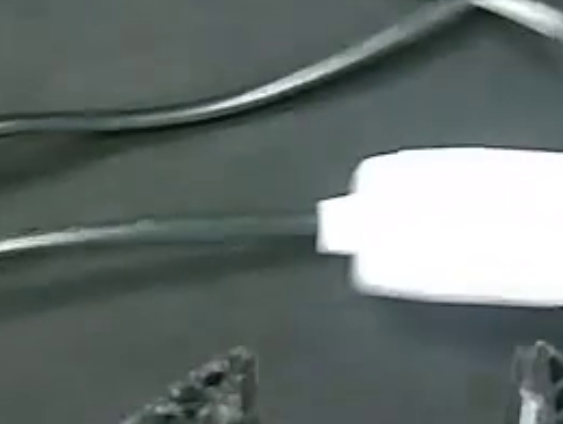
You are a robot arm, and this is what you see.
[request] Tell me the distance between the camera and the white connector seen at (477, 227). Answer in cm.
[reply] around 19.2 centimeters
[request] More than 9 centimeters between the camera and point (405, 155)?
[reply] yes
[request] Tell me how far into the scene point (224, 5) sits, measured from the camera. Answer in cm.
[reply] around 22.3 centimeters
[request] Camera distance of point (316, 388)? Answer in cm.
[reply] around 20.5 centimeters
